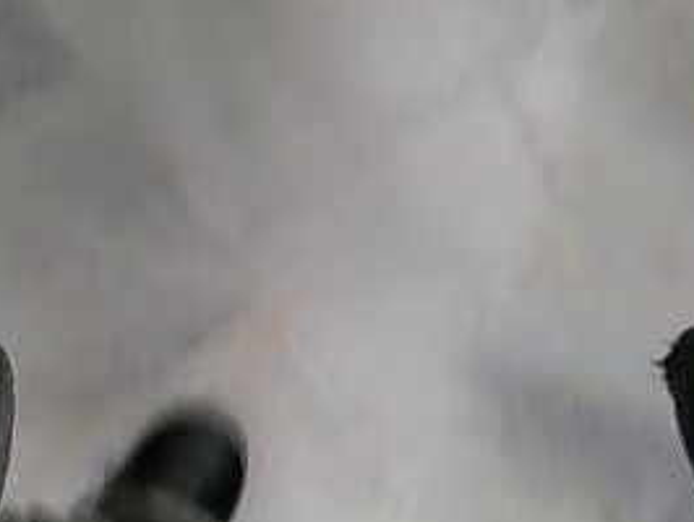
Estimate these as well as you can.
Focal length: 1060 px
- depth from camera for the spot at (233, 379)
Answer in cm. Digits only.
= 62
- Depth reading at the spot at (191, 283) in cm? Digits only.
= 62
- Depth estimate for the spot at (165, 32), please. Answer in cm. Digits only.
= 62
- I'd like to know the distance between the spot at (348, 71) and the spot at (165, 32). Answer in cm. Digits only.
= 11
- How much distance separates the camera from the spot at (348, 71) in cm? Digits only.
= 63
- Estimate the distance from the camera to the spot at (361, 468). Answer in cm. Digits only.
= 63
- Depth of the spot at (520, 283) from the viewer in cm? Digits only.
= 64
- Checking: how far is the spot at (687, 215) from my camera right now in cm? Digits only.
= 65
